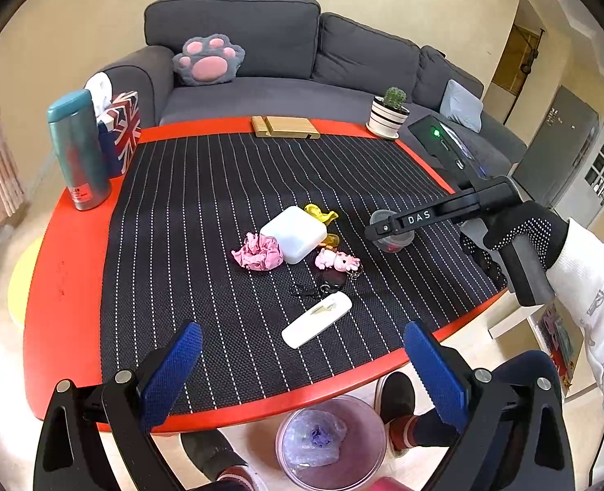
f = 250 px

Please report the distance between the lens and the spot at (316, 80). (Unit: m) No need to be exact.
1.06m
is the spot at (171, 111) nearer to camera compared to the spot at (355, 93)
yes
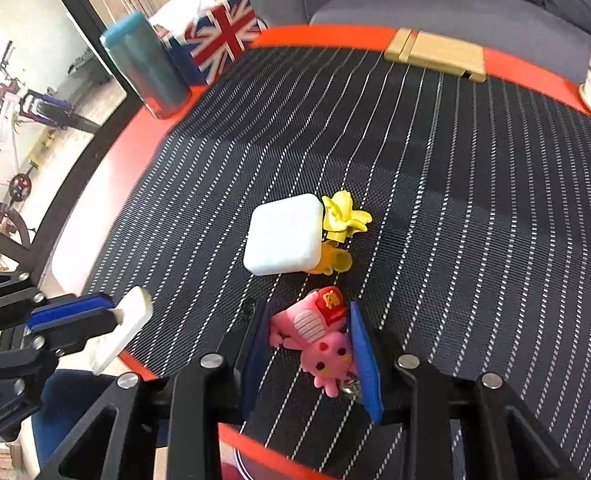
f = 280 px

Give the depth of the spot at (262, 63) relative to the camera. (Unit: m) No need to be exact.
0.34m
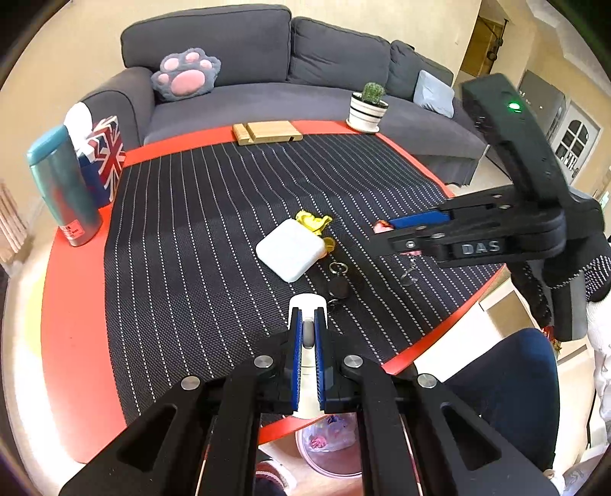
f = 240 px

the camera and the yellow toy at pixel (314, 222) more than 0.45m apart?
no
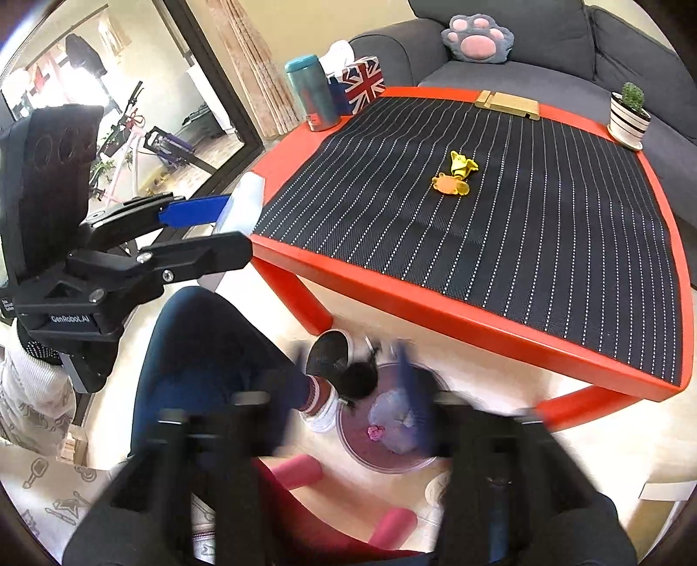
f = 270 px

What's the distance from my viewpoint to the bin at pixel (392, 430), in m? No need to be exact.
0.54m
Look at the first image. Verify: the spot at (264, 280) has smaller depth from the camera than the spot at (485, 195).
no
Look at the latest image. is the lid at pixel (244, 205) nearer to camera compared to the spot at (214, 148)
yes
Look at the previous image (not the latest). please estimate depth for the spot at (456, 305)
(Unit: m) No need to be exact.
0.25m
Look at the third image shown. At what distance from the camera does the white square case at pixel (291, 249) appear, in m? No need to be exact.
0.24m
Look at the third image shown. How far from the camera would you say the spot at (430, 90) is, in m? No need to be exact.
1.09m
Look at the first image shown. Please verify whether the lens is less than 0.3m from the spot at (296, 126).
no
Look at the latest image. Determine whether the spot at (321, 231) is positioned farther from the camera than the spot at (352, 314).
no
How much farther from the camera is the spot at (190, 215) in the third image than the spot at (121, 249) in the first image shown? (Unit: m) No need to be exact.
0.04m
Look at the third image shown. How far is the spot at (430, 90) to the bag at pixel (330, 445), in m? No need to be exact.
1.86m
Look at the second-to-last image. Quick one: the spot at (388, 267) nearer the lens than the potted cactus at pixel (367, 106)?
yes
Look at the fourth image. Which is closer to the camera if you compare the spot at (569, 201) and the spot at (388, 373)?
the spot at (569, 201)
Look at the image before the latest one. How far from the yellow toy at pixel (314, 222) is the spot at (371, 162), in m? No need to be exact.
0.25m
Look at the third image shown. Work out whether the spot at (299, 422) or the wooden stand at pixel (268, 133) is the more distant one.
the wooden stand at pixel (268, 133)
